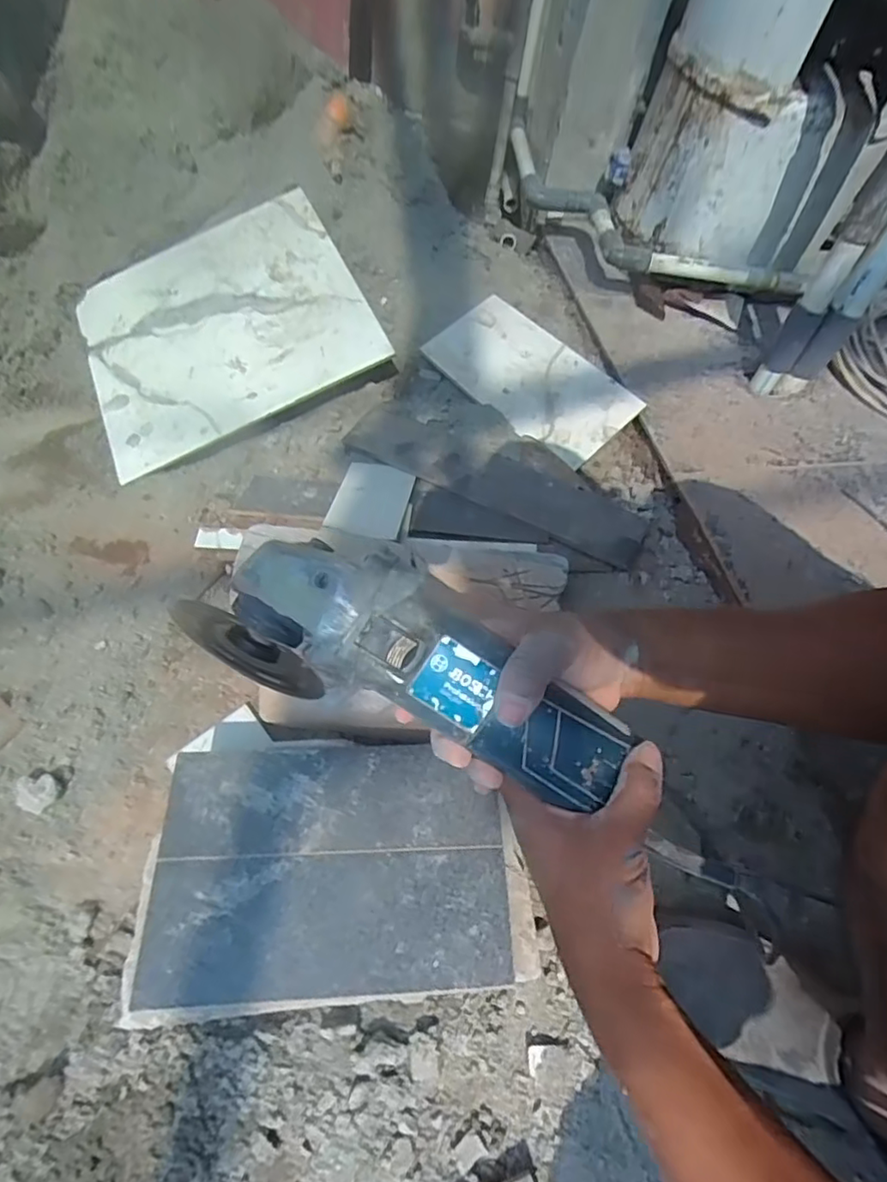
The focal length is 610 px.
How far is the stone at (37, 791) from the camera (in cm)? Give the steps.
Opposite edges: (14, 793), (60, 793)
True span ≈ 4.4 cm
Apparent span = 60 − 14 = 46 px
Depth = focal length × true span ÷ apparent span = 610 × 4.4 ÷ 46 = 58.3 cm
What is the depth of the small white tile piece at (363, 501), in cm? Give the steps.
Opposite edges: (336, 491), (407, 511)
True span ≈ 8.9 cm
Apparent span = √((407 − 336)² + (511 − 491)²) = 74 px
Depth = focal length × true span ÷ apparent span = 610 × 8.9 ÷ 74 = 73.4 cm
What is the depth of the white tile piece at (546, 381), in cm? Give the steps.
Opposite edges: (451, 323), (610, 440)
True span ≈ 27.4 cm
Apparent span = √((610 − 451)² + (440 − 323)²) = 197 px
Depth = focal length × true span ÷ apparent span = 610 × 27.4 ÷ 197 = 84.8 cm
